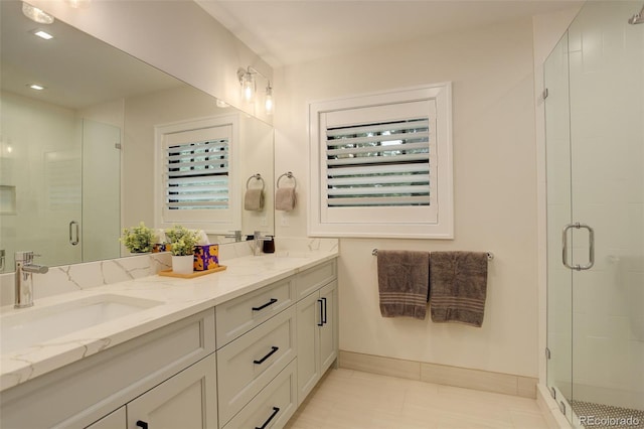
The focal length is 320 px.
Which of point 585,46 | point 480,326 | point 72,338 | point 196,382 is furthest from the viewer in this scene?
point 480,326

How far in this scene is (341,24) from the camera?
2.12 meters

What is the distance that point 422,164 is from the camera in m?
2.27

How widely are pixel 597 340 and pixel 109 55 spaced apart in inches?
111

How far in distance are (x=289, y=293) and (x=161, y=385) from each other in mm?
841

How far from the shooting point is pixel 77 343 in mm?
741

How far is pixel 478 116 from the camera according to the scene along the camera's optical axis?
2160 millimetres

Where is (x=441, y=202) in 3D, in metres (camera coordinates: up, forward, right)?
(0.08, 2.22, 0.83)

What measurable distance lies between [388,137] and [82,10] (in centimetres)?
183

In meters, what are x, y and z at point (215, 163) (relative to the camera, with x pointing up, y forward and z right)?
(0.33, 2.10, -0.70)

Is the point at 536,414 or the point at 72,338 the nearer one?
the point at 72,338

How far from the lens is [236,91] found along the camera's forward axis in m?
2.28

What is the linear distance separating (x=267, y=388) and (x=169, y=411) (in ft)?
1.88

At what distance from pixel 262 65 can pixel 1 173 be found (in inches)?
75.6

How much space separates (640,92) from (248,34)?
2255mm

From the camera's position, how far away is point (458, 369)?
2.20 metres

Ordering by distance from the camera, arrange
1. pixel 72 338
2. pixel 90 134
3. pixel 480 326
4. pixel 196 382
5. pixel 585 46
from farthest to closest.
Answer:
pixel 480 326
pixel 585 46
pixel 90 134
pixel 196 382
pixel 72 338

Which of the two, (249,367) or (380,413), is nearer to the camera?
(249,367)

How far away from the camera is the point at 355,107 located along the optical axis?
244 centimetres

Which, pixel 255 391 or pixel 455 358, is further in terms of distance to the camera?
pixel 455 358

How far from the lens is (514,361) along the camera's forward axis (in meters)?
2.09

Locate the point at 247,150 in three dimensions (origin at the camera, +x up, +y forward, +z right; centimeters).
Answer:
(47, 236, -56)

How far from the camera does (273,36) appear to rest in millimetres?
2252
